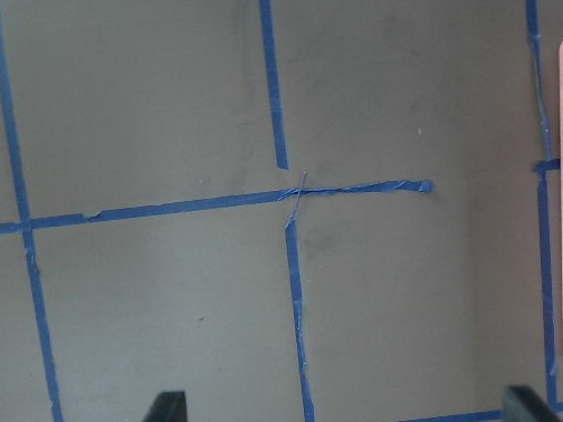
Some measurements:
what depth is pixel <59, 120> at 47.8 cm
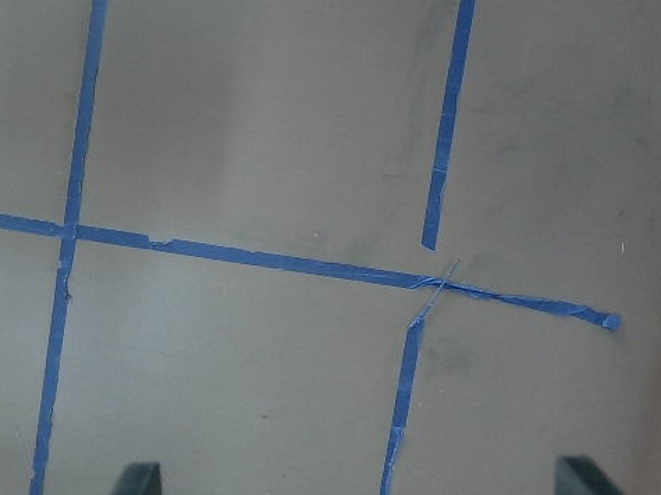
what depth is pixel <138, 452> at 44.7 cm
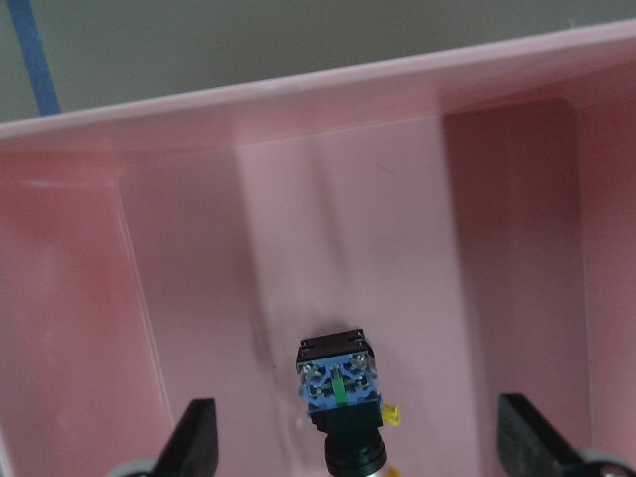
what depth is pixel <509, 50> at 11.4 cm
